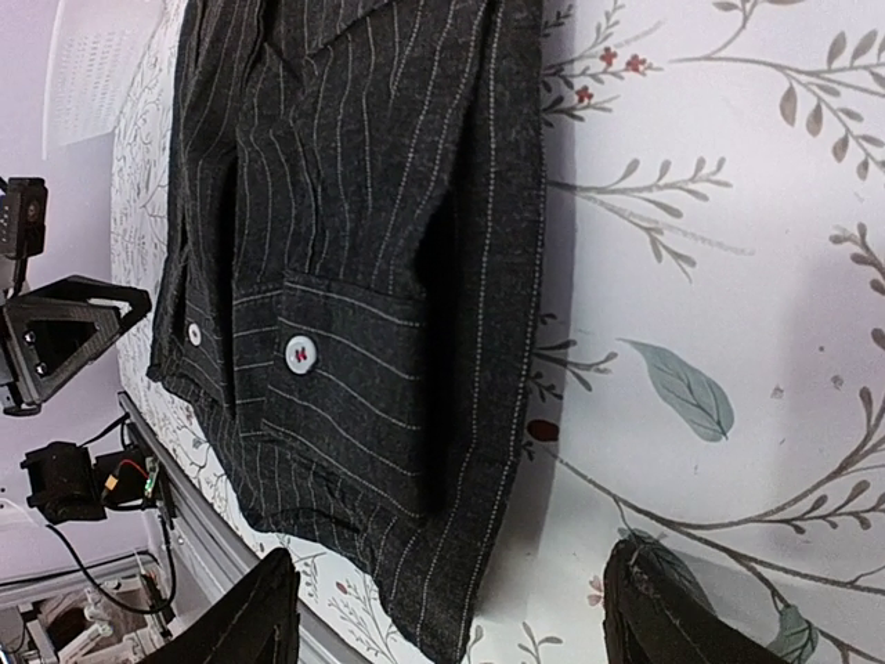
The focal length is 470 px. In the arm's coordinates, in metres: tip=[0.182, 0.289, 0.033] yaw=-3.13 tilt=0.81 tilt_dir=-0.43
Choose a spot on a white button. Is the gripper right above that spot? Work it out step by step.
White button: pixel (299, 349)
Spot straight below the gripper: (466, 561)
Error right in the image ≈ -0.066 m
Error up in the image ≈ 0.042 m
Image right, in the arm's axes = (cos(yaw), sin(yaw)) = (cos(-3.13), sin(-3.13)) = (-1.000, -0.012)
Image up, in the arm's axes = (-sin(yaw), cos(yaw)) = (0.012, -1.000)
Move = error right × image right + error up × image up = -0.066 × (-1.000, -0.012) + 0.042 × (0.012, -1.000) = (0.067, -0.041) m
Target = tip + move = (0.182, 0.289) + (0.067, -0.041) = (0.249, 0.248) m
Length of the move = √(0.067² + (-0.041)²) = 0.079 m
Lined up (within 0.02 m)? 0.079 ≥ 0.02, so no
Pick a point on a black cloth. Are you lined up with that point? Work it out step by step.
Black cloth: pixel (357, 165)
Spot straight below the gripper: (466, 561)
Error right in the image ≈ -0.043 m
Error up in the image ≈ 0.093 m
Image right, in the arm's axes = (cos(yaw), sin(yaw)) = (cos(-3.13), sin(-3.13)) = (-1.000, -0.012)
Image up, in the arm's axes = (-sin(yaw), cos(yaw)) = (0.012, -1.000)
Move = error right × image right + error up × image up = -0.043 × (-1.000, -0.012) + 0.093 × (0.012, -1.000) = (0.044, -0.092) m
Target = tip + move = (0.182, 0.289) + (0.044, -0.092) = (0.226, 0.197) m
Length of the move = √(0.044² + (-0.092)²) = 0.102 m
Lined up (within 0.02 m)? 0.102 ≥ 0.02, so no
